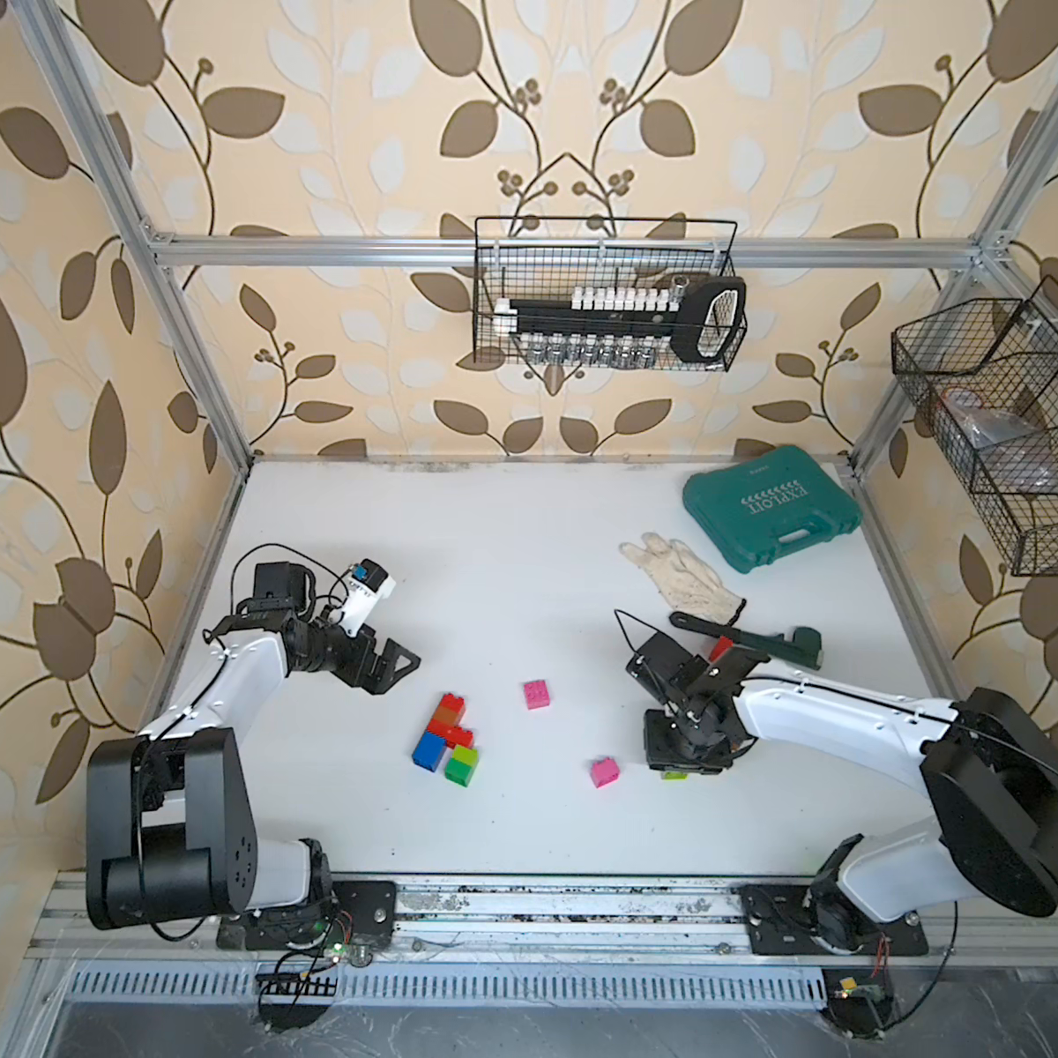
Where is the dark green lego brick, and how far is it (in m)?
(458, 771), 0.845 m
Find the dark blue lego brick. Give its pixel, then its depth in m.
(429, 751), 0.879 m
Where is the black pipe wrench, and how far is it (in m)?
(805, 644), 0.974 m
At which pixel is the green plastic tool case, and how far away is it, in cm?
(756, 506), 109.0 cm
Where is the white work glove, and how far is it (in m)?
(685, 581), 1.045 m
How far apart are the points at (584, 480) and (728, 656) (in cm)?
61.0
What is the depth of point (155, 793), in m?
0.472
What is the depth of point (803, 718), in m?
0.556
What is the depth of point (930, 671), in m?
0.975
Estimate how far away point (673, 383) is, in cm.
113.4
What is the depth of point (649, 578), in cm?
106.0
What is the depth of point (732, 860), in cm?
81.0
